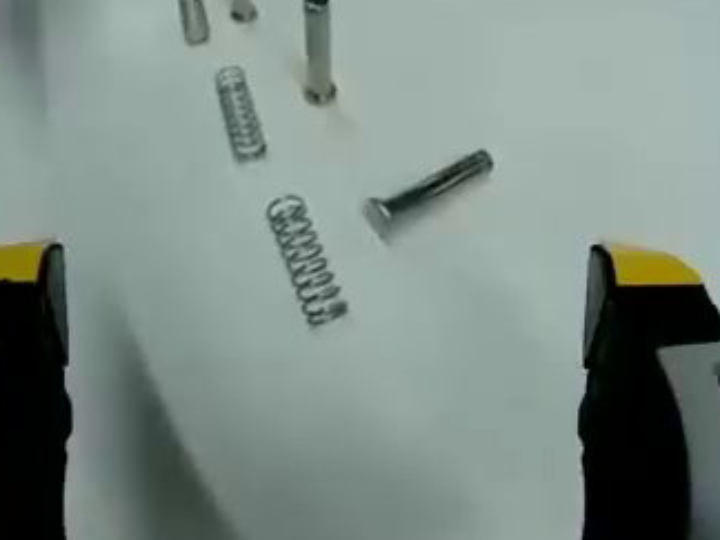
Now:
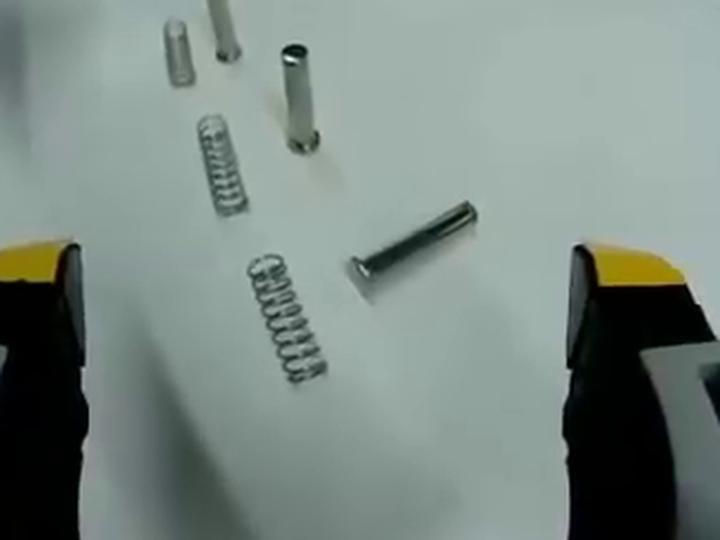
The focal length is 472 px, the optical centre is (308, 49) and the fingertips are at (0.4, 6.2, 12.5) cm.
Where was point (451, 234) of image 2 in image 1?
[467, 179]
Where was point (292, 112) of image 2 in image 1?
[311, 62]
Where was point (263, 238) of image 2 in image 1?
[281, 182]
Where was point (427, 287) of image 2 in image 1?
[443, 232]
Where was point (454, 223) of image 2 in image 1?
[470, 169]
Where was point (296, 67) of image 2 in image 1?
[318, 15]
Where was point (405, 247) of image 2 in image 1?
[423, 191]
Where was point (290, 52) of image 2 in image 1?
out of view
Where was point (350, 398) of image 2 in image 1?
[365, 348]
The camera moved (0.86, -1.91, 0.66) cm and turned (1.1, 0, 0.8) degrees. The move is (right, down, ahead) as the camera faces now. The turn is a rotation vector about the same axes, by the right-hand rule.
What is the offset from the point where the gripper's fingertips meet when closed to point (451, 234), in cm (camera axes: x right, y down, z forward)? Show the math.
In image 1: (467, 179)
Lens distortion: too large to triangulate
Estimated depth ≈ 18.5 cm
Right of the camera ≈ 6.2 cm
Down from the camera ≈ 7.9 cm
From the fingertips = (right, down, depth) − fingertips = (6.2, 7.9, 18.5) − (0.4, 6.2, 12.5) = (5.8, 1.7, 6.0) cm
Would the fingertips close on that exact spot? no
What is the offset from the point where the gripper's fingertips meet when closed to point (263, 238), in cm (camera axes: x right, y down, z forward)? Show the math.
In image 1: (281, 182)
Lens distortion: too large to triangulate
Estimated depth ≈ 19.1 cm
Right of the camera ≈ -1.9 cm
Down from the camera ≈ 8.1 cm
From the fingertips = (right, down, depth) − fingertips = (-1.9, 8.1, 19.1) − (0.4, 6.2, 12.5) = (-2.3, 1.9, 6.6) cm
Would the fingertips close on that exact spot? no
